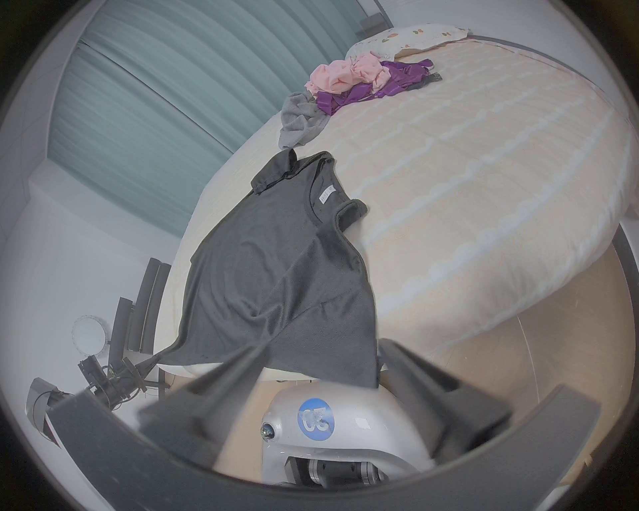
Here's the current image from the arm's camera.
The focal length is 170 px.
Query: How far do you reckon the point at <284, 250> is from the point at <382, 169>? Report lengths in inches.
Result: 7.6 in
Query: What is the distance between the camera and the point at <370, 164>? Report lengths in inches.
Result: 9.6 in
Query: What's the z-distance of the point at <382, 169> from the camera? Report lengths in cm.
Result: 22.6 cm
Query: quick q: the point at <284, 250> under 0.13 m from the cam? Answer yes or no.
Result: no
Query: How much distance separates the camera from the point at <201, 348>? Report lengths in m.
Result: 0.310 m
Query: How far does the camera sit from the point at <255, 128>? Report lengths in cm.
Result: 128.2 cm
